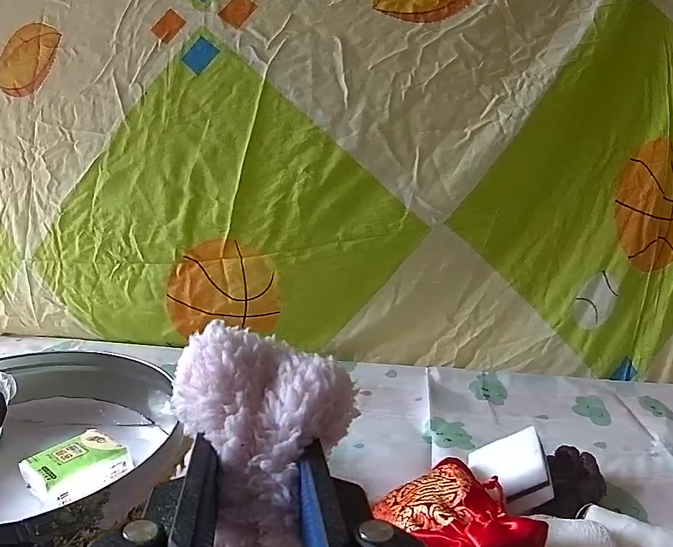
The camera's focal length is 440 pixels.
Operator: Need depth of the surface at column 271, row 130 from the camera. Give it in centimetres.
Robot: Somewhere near 47.1 cm.
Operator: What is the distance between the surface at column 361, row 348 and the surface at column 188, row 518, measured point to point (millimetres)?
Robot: approx 464 mm
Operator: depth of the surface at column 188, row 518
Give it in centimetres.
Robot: 7.2 cm, roughly.
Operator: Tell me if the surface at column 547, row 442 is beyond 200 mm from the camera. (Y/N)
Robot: Y
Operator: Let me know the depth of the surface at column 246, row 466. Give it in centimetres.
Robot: It's roughly 10.3 cm from the lens.
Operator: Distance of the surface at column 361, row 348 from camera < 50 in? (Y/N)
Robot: Y
